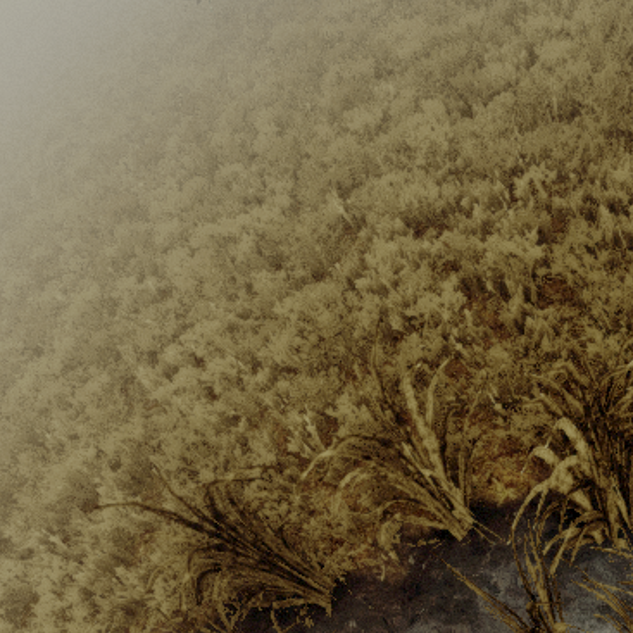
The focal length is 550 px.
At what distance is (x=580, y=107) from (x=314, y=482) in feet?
16.8

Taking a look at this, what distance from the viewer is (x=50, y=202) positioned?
13707 mm

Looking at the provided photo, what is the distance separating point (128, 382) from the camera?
7.79m

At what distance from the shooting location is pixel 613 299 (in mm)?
4094

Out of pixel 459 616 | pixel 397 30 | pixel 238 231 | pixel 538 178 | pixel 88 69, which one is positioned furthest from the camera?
pixel 88 69

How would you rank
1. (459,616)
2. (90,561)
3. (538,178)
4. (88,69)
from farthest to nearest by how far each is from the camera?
(88,69), (538,178), (90,561), (459,616)

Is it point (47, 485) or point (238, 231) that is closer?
point (47, 485)

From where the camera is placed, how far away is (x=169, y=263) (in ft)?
28.3

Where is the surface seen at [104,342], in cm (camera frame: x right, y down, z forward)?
(-289, 42, 788)

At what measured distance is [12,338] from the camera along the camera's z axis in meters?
9.68

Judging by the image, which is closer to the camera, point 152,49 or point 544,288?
point 544,288

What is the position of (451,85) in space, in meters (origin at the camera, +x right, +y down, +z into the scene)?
(1.98, -3.26, 8.44)

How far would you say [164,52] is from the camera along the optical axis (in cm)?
1976

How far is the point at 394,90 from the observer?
9377 millimetres

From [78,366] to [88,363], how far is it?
0.36m

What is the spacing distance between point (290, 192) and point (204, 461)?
4.85m

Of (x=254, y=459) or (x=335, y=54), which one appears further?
(x=335, y=54)

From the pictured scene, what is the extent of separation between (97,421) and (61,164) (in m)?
11.8

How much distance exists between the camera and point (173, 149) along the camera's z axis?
12790 millimetres

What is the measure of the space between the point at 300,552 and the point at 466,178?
4.50 metres

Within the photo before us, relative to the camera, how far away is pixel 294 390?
5.52m

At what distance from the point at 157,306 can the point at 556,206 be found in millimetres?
5276

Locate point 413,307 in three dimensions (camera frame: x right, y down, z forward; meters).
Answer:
(0.93, -0.05, 5.25)
